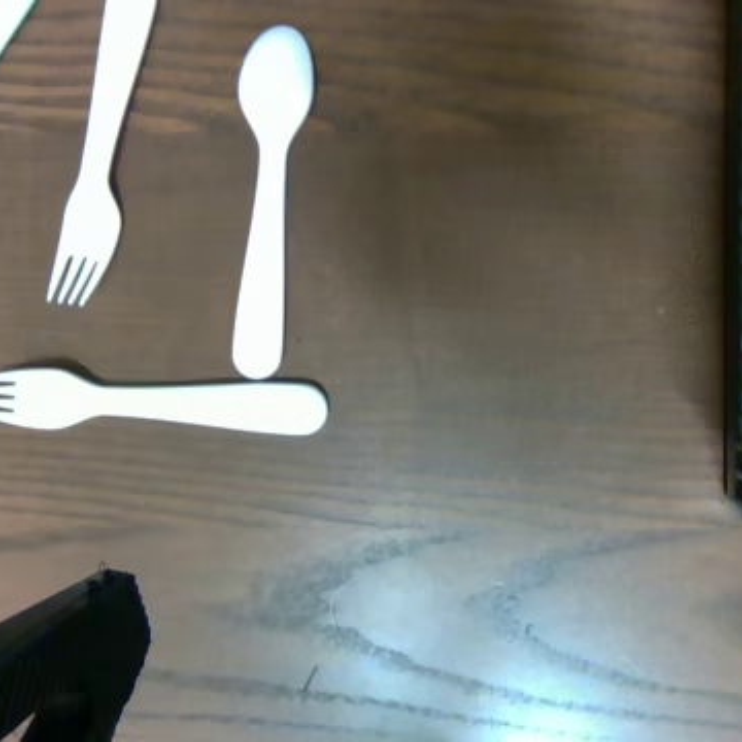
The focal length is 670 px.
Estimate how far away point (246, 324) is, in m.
0.303
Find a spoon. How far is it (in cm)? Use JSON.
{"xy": [279, 60], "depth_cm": 30.2}
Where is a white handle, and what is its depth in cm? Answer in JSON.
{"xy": [279, 409], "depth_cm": 30.1}
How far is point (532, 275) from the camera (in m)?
0.303
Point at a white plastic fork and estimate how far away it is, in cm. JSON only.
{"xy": [31, 398], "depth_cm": 30.2}
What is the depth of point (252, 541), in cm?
30.3
